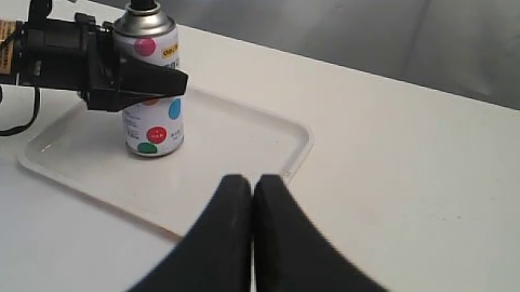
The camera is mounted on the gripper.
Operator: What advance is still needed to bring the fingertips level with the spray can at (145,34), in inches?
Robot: Around 13.3 in to go.
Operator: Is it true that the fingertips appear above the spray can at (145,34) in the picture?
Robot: Nope.
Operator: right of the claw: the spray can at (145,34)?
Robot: nope
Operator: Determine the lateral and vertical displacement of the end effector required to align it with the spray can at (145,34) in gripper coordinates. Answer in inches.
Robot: Move 3.2 in left and 1.4 in down.
